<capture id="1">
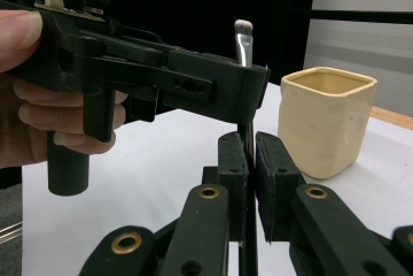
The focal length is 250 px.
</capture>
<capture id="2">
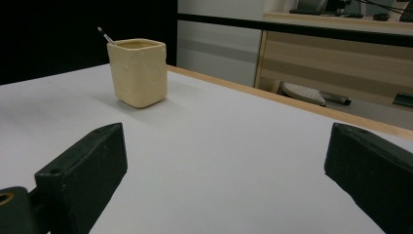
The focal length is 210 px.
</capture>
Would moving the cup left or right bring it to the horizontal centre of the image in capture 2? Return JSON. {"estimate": "right"}
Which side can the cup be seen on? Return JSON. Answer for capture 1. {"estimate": "right"}
